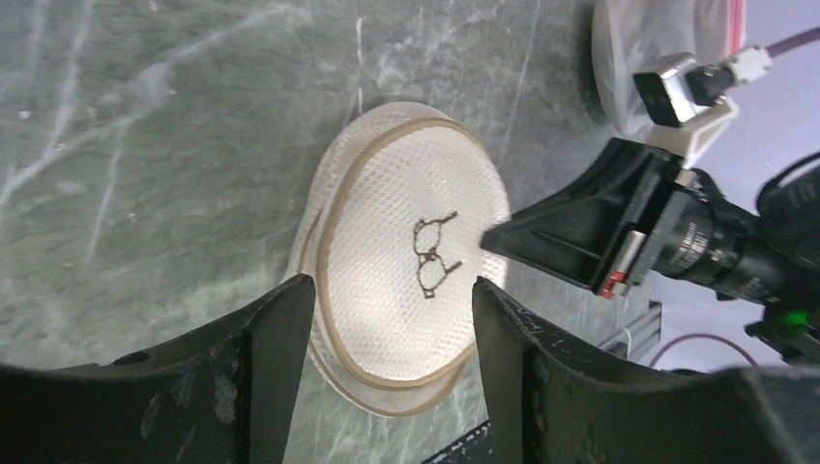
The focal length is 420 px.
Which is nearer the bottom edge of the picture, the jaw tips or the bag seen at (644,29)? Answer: The jaw tips
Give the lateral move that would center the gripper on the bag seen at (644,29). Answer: Right by 221 millimetres
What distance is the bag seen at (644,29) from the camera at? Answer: About 382 millimetres
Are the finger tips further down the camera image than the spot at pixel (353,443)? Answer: No
